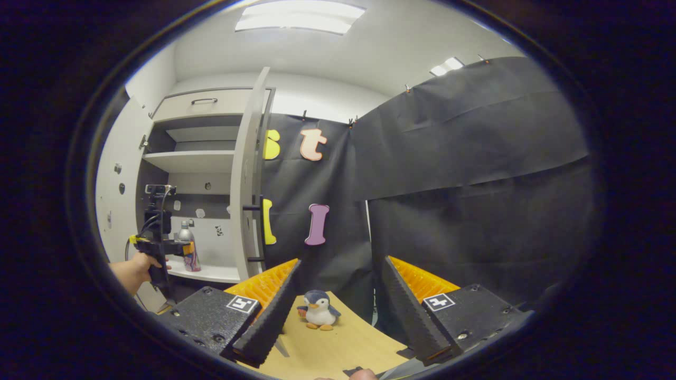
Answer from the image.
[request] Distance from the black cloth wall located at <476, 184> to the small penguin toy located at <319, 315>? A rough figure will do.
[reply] 96 cm
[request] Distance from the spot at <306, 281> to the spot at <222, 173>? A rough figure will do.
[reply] 95 cm
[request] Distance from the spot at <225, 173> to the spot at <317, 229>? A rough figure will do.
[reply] 70 cm
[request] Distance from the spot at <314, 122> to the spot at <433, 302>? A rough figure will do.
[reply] 139 cm
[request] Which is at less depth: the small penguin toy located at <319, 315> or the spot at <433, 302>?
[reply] the spot at <433, 302>
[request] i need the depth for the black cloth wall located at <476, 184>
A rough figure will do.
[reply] 54 cm
